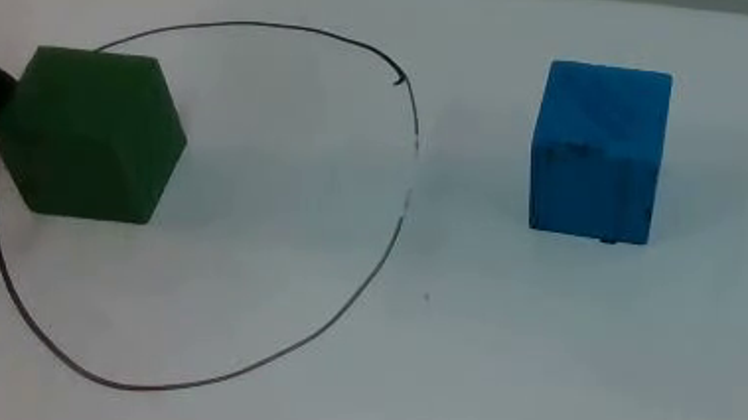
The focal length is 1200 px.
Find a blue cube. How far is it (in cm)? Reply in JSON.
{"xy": [600, 148], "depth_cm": 45.5}
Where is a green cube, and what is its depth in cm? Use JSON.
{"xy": [87, 137], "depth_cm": 45.9}
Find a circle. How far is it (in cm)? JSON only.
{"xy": [385, 239], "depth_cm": 49.4}
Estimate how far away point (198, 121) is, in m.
0.540
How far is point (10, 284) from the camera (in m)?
0.479
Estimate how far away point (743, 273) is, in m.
0.483
